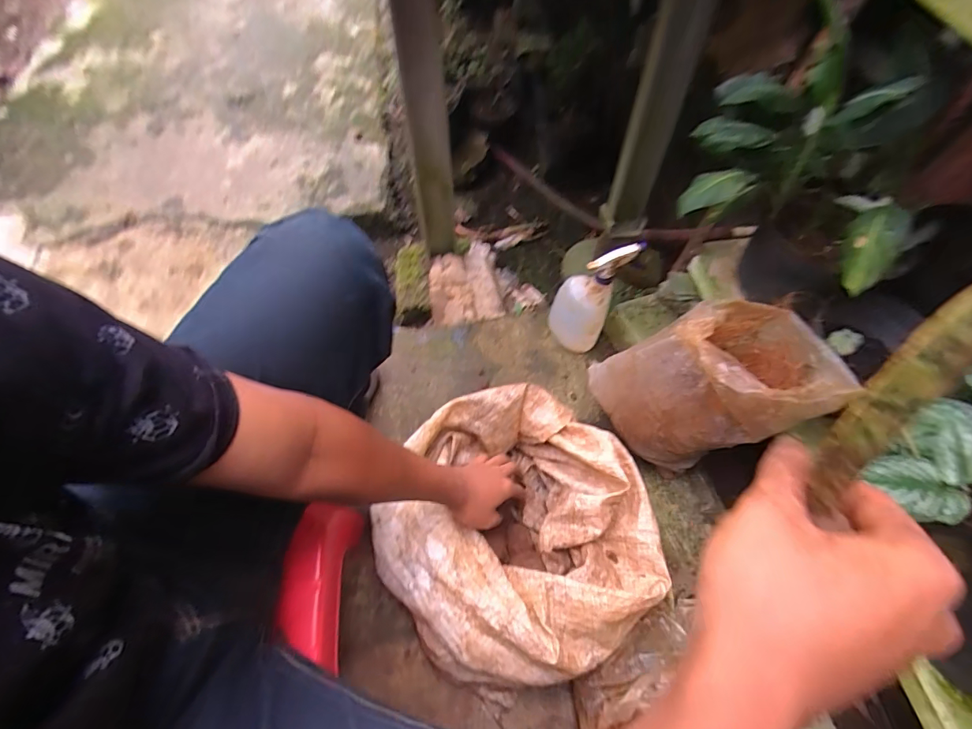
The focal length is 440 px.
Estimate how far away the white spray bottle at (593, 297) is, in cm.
82.6
